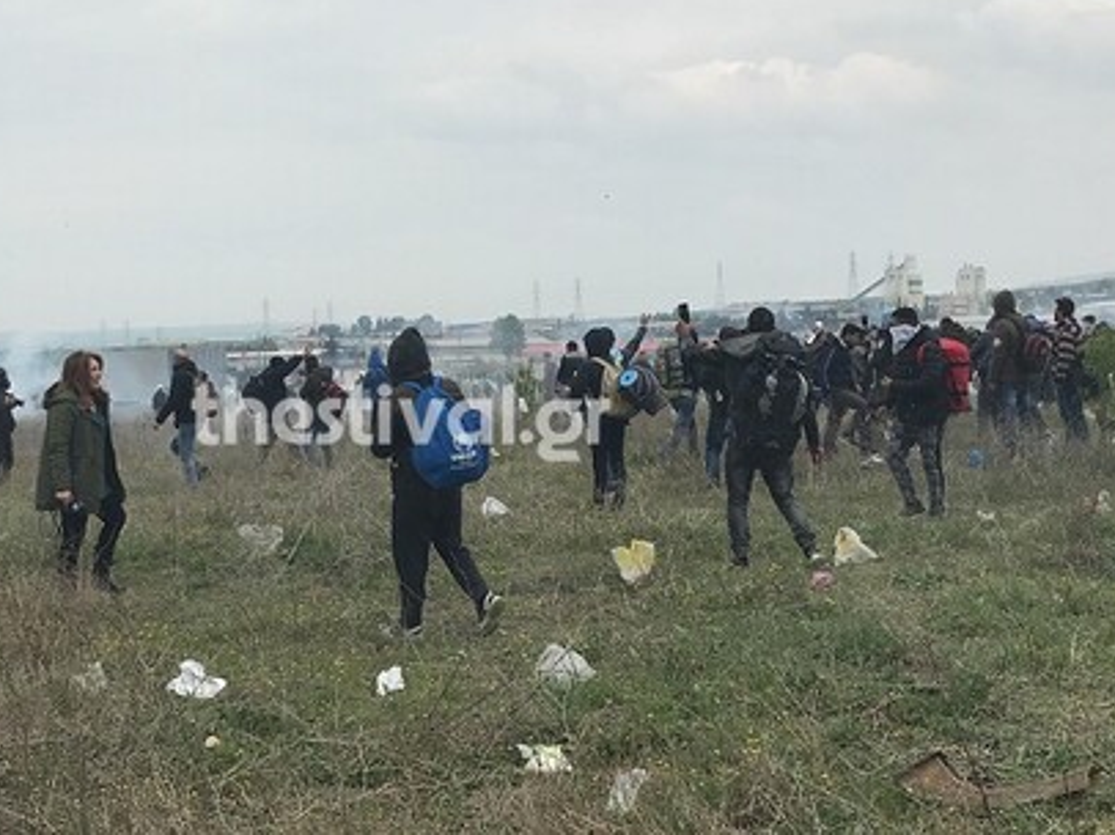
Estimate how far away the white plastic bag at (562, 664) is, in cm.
495.9
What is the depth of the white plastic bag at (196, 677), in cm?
506.2
